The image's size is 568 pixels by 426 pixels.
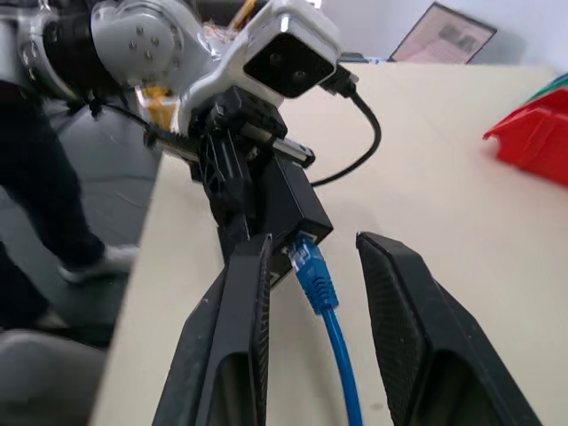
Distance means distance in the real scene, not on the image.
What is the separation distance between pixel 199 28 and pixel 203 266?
0.571 ft

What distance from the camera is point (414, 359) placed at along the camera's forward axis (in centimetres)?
6.3

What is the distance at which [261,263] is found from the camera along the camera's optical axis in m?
0.080

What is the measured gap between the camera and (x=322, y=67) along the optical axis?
176mm

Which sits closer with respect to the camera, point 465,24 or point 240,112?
point 240,112

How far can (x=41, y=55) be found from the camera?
0.232 metres

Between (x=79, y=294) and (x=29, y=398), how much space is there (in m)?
0.724

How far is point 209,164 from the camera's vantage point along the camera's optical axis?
0.590 feet

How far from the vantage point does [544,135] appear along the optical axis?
0.399 metres

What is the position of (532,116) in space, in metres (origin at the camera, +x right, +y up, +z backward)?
(0.290, 0.110, -0.395)

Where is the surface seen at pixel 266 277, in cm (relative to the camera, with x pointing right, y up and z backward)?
(-0.3, -1.5, -8.0)

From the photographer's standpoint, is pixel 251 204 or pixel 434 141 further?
pixel 434 141

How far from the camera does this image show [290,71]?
0.180 meters

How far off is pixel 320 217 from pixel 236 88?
0.093m

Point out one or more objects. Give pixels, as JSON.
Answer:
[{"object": "blue Ethernet cable", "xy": [323, 307]}]

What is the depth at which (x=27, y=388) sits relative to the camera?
306 mm

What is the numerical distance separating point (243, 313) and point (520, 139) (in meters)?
0.473

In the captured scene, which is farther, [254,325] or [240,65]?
[240,65]
